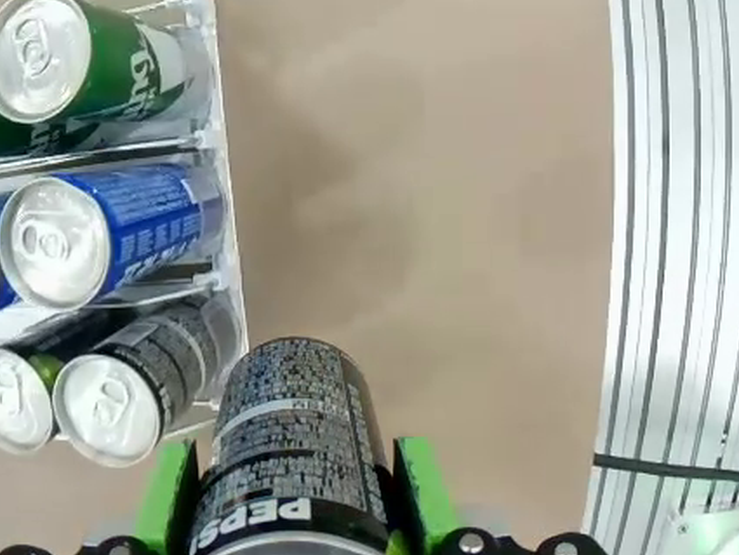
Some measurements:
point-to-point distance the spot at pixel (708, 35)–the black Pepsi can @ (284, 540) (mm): 495
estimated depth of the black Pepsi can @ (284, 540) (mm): 101
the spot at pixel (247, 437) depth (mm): 138
